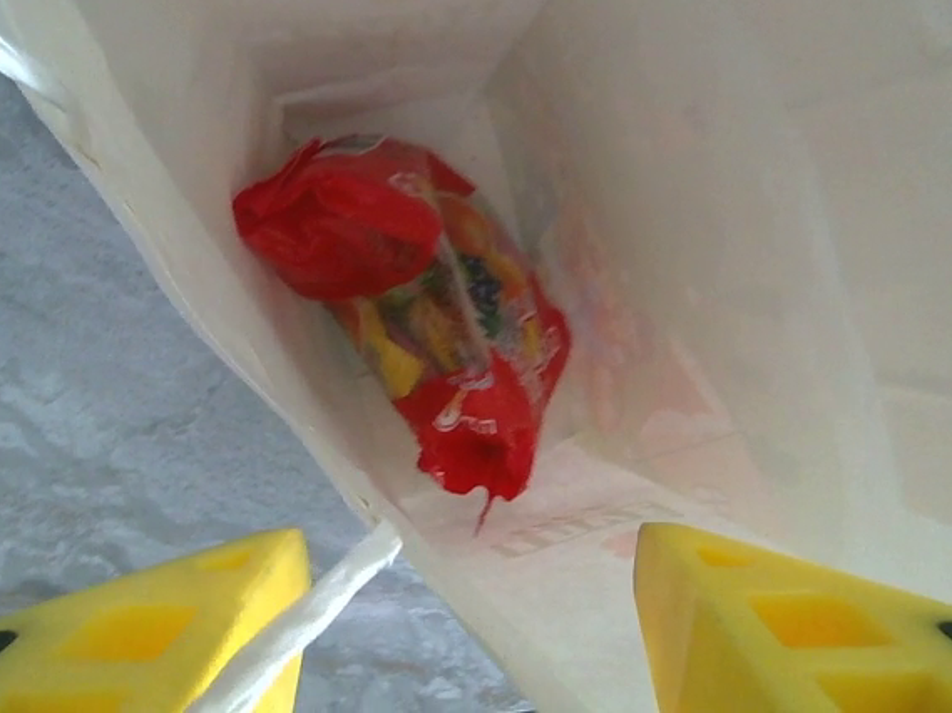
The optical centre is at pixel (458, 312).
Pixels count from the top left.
Find the displacement vector from the gripper fingertips to the red snack packet, in cm, with components along the camera axes, x right, y down, z forward. [-3.4, -6.7, 14.6]
